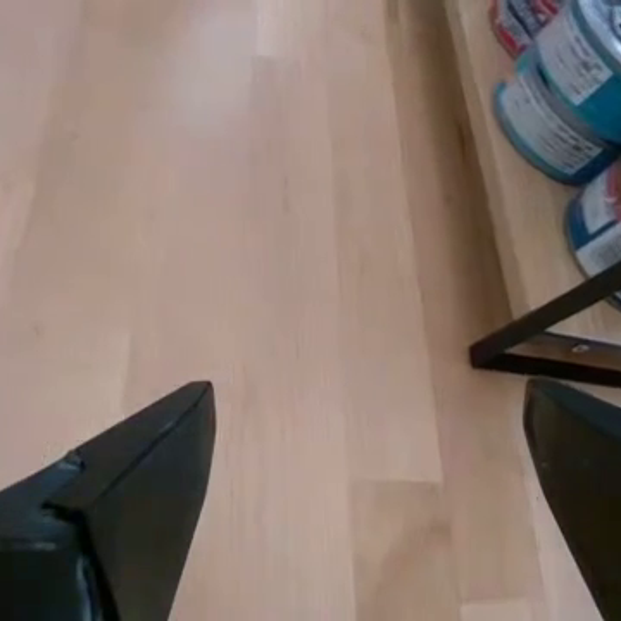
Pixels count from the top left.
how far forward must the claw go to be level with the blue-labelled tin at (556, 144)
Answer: Roughly 20.5 cm ahead of the tips.
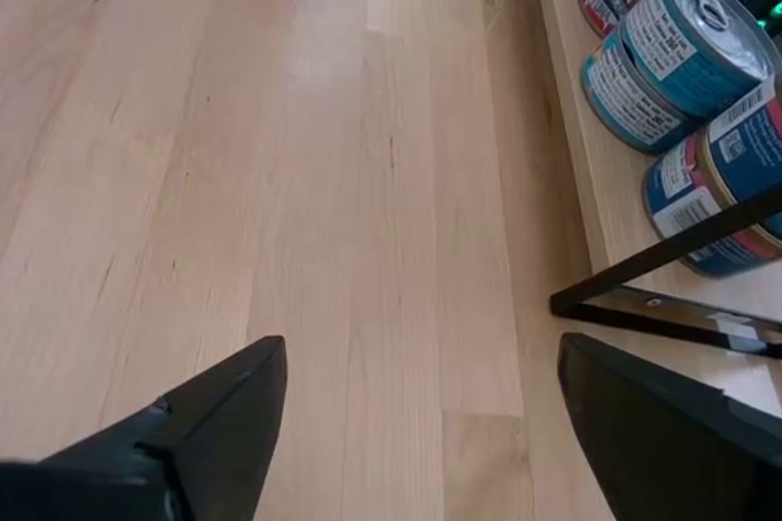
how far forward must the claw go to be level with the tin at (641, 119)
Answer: Roughly 19.7 cm ahead of the tips.
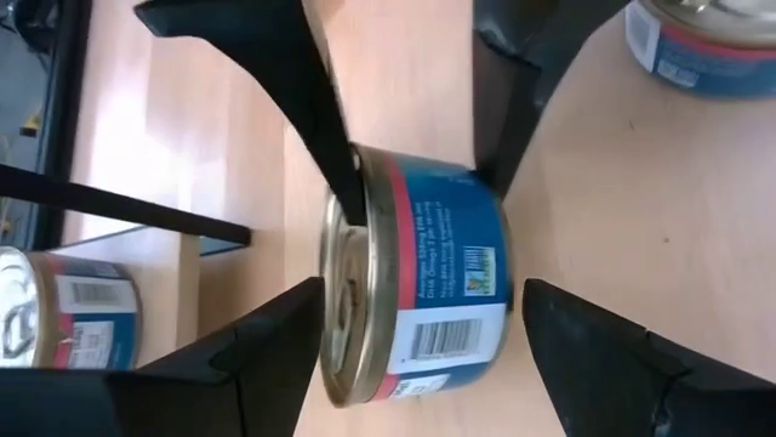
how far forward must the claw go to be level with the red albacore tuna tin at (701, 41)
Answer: Roughly 2.9 cm ahead of the tips.
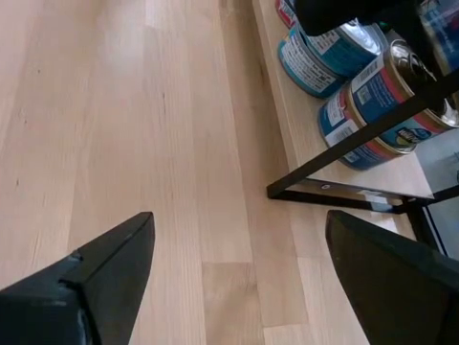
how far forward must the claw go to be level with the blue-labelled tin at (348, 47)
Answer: Roughly 19.1 cm ahead of the tips.
